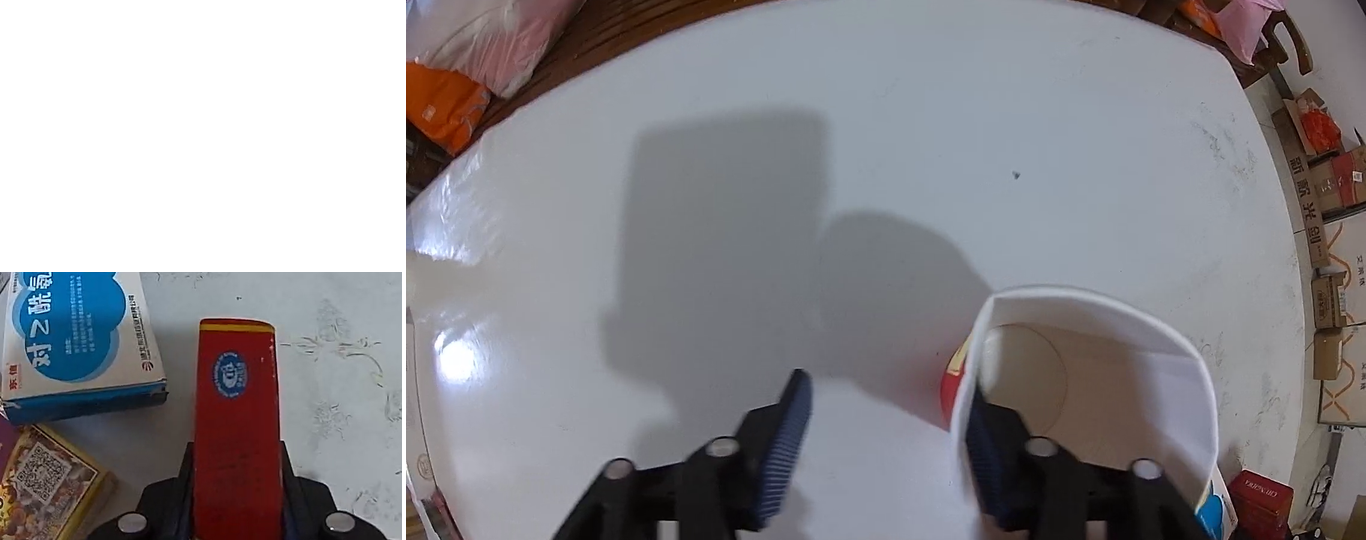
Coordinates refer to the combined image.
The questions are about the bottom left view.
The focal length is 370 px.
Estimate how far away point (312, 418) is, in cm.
16.1
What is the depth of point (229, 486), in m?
0.087
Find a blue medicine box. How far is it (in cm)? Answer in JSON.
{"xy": [82, 315], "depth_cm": 13.3}
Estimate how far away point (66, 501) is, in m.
0.110
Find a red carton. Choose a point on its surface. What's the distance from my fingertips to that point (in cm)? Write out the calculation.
Where the fingertips would meet: pixel (240, 465), depth ~ 12.9 cm
Red carton: pixel (238, 447), depth ~ 9.1 cm
Forward = object depth - fingertip depth = 9.1 - 12.9 = -3.8 cm
Right of the fingertips ~ -0.1 cm
Down from the fingertips ~ -1.6 cm
Straight-line distance = sqrt(forward**2 + right**2 + down**2) = sqrt((-3.8)**2 + (-0.1)**2 + (-1.6)**2) = 4.1 cm
